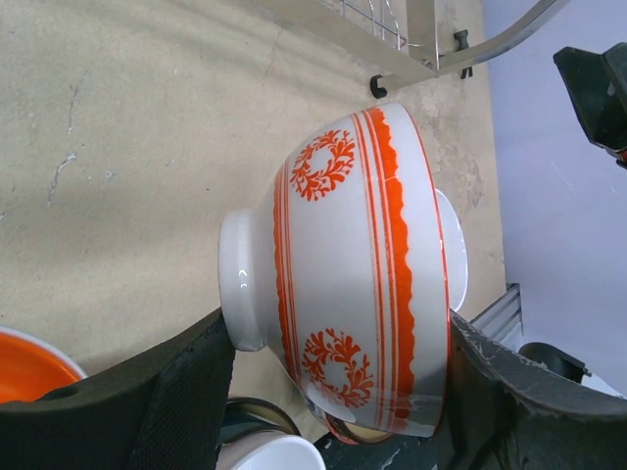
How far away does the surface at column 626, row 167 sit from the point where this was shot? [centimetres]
28.3 cm.

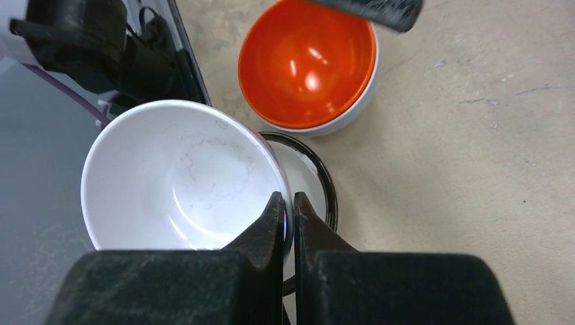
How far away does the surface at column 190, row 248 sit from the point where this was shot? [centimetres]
17.3 cm.

